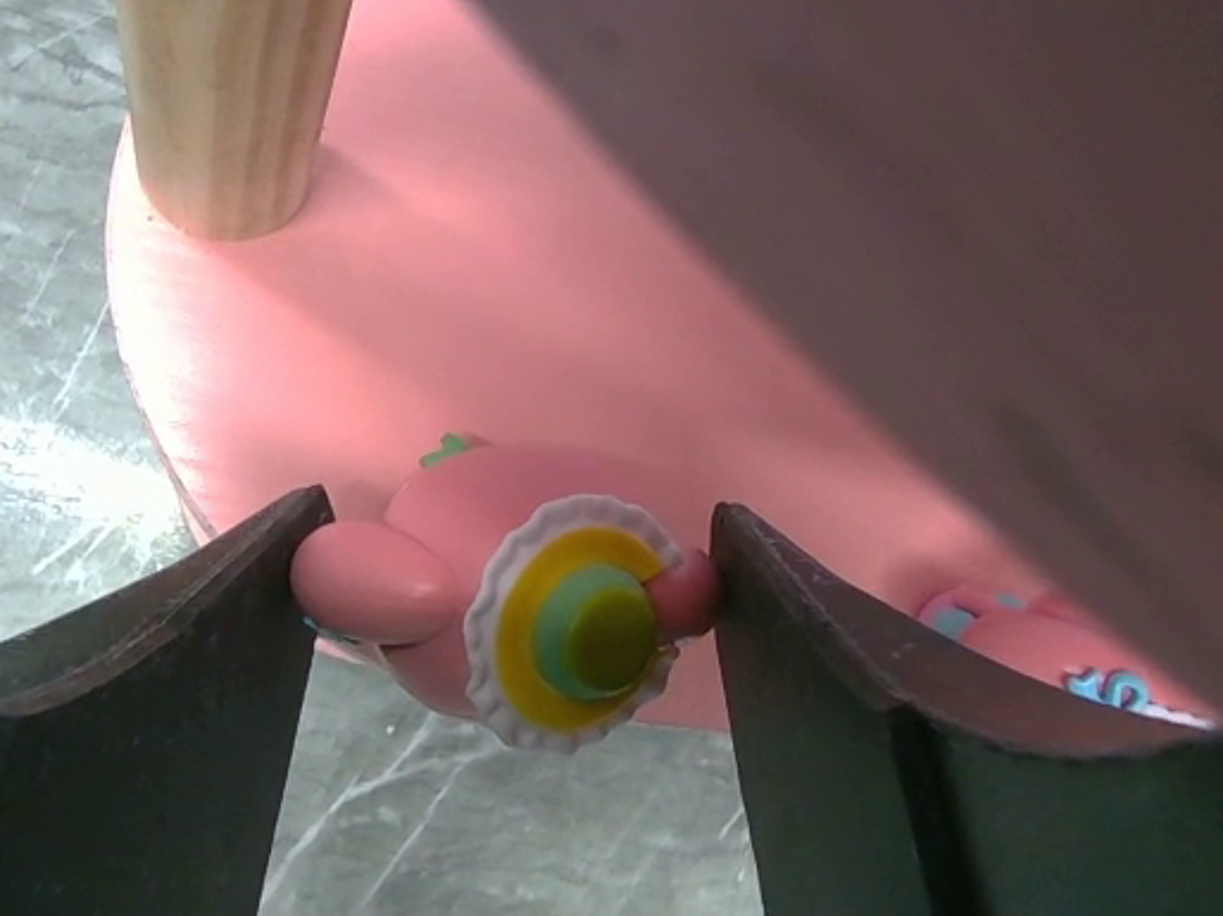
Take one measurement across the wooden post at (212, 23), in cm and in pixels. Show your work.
Actual span ≈ 2.8 cm
Endpoints: (120, 23), (346, 23)
Span in the image = 346 - 120 = 226 px
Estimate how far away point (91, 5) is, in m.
0.366
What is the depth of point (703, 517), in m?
0.187
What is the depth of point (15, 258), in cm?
33.6
